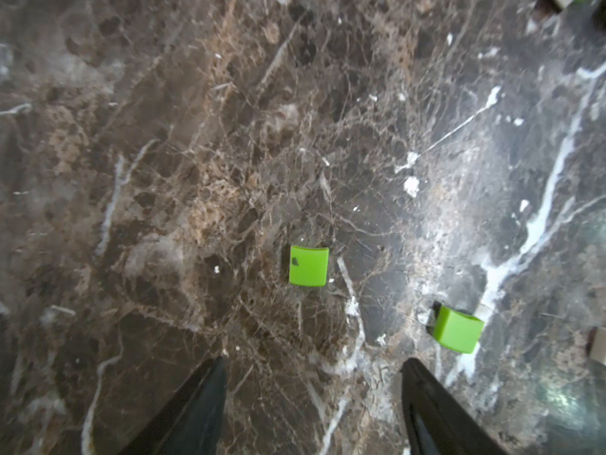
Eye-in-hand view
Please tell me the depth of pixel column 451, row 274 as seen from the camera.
~5.0in
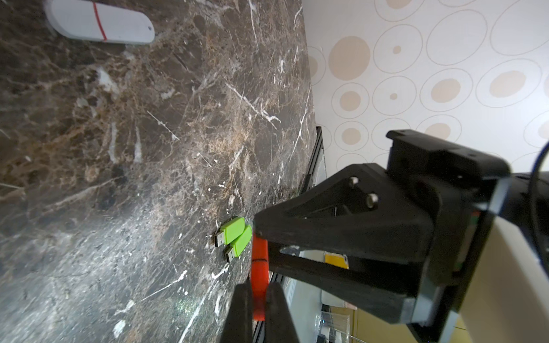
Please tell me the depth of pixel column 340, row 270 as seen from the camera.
~4.8in
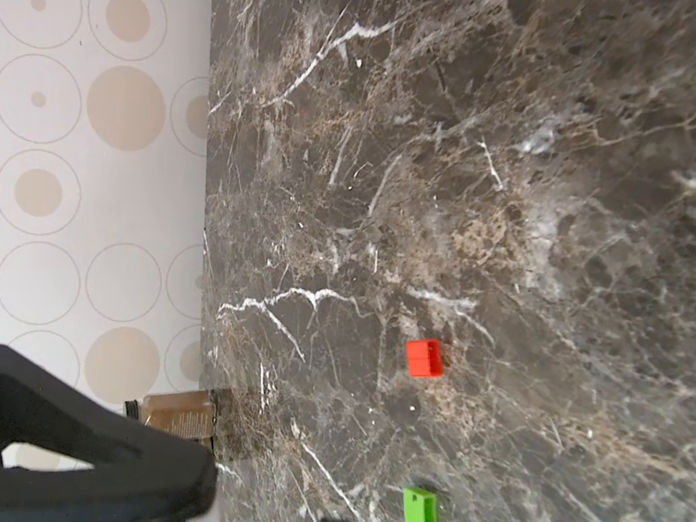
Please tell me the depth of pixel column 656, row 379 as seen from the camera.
~7.2in
